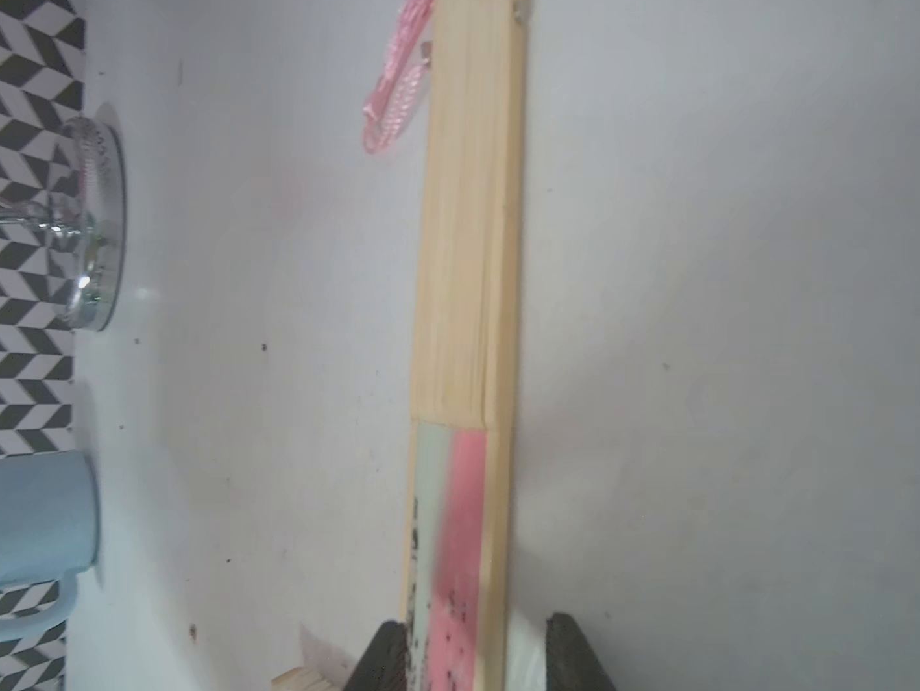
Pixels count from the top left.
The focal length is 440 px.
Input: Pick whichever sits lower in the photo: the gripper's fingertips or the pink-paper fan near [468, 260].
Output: the gripper's fingertips
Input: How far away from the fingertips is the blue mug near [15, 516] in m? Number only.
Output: 0.398
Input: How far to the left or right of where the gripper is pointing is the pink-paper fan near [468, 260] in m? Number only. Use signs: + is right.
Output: +0.005
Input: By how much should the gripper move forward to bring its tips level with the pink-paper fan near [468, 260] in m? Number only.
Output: 0.044
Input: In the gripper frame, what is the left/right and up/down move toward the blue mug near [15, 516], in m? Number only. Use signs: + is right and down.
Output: [-0.319, +0.142]
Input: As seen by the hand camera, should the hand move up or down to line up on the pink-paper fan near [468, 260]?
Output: up
